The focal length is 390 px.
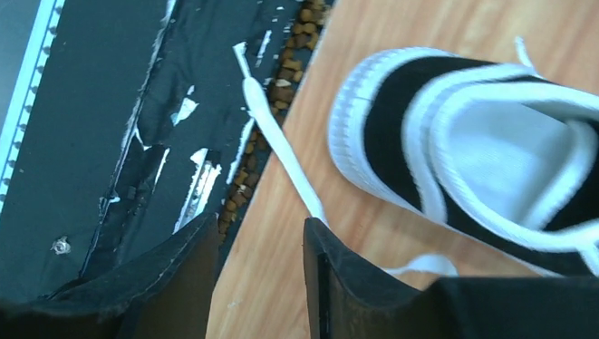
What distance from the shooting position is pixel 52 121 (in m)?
0.204

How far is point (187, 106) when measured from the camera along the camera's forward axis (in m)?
0.211

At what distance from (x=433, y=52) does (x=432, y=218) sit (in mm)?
73

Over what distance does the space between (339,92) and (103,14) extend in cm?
13.1

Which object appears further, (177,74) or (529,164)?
(177,74)

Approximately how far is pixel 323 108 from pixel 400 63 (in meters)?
0.057

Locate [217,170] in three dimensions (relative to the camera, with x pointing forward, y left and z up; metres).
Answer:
(0.216, 0.046, -0.001)

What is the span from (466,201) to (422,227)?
0.273 feet

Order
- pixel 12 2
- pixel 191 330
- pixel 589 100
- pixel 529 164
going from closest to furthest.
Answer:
pixel 191 330, pixel 589 100, pixel 529 164, pixel 12 2

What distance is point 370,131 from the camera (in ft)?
0.557

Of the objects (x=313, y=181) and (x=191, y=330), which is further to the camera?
(x=313, y=181)

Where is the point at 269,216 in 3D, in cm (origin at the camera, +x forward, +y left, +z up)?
(21.9, 1.7, -2.6)

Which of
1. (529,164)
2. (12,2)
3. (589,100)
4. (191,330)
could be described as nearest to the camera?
(191,330)

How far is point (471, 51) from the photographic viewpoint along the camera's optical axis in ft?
0.709

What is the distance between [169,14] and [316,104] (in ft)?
0.300

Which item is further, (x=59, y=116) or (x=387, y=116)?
(x=59, y=116)

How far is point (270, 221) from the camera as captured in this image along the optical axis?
0.721 feet

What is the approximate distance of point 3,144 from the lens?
20.4 cm

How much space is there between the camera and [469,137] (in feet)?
0.590

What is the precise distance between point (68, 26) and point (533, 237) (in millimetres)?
237

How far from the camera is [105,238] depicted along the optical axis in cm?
21.3

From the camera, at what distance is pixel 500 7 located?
8.43 inches

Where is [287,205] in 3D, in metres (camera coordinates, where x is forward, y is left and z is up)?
(0.219, 0.007, -0.020)
